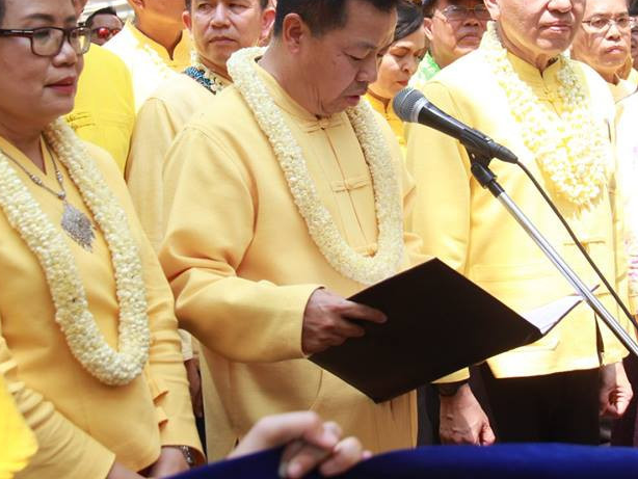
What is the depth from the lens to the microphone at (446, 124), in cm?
264.5
